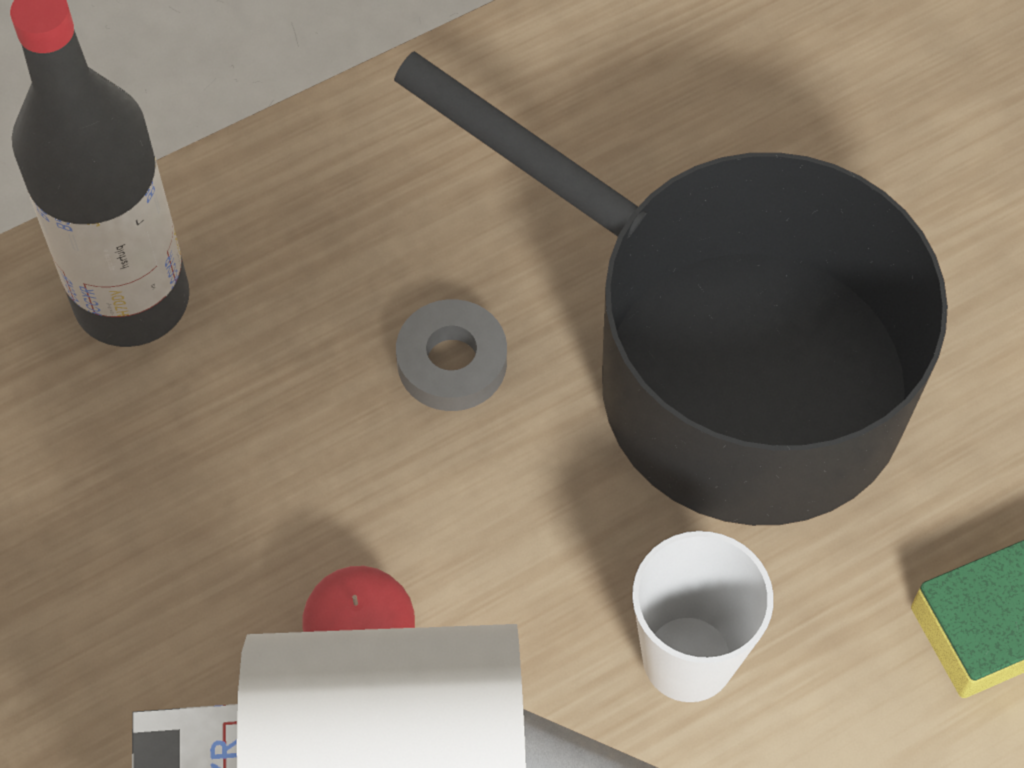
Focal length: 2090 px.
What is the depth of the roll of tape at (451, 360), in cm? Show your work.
Physical size ≈ 7.3 cm
Opposite edges: (451, 299), (451, 410)
Size in the image = 410 − 299 = 111 px
Distance from the camera = focal length × physical size ÷ size in the image = 2090 × 7.3 ÷ 111 = 137.5 cm
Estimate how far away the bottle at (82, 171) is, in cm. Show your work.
Physical size ≈ 7.4 cm
Opposite edges: (26, 187), (153, 151)
Size in the image = √((153 − 26)² + (187 − 151)²) = 132 px
Distance from the camera = focal length × physical size ÷ size in the image = 2090 × 7.4 ÷ 132 = 117.2 cm
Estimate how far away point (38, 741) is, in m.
1.215
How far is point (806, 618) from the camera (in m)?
1.252
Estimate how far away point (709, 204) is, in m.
1.301
